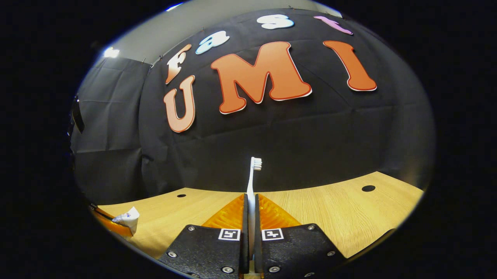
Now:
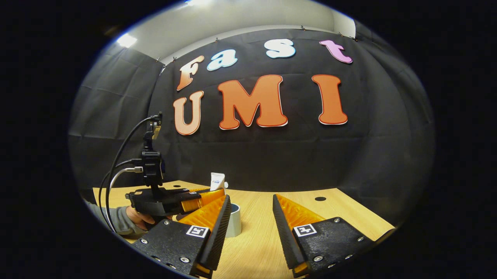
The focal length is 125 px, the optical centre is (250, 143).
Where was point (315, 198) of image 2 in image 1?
[362, 188]
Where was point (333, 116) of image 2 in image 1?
[362, 81]
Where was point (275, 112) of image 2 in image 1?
[292, 80]
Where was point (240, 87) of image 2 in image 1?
[238, 59]
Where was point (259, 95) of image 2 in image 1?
[266, 63]
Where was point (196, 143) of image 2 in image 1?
[196, 139]
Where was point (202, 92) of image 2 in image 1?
[192, 76]
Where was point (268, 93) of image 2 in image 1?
[277, 60]
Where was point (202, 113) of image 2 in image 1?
[195, 100]
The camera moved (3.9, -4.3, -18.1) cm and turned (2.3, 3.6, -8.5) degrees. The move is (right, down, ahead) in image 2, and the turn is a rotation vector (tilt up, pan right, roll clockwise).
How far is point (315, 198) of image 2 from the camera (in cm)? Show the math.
In image 1: (362, 188)
Lens distortion: too large to triangulate
Depth ≈ 44.6 cm
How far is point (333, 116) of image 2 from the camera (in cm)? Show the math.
In image 1: (362, 81)
Lens distortion: too large to triangulate
Depth ≈ 46.6 cm
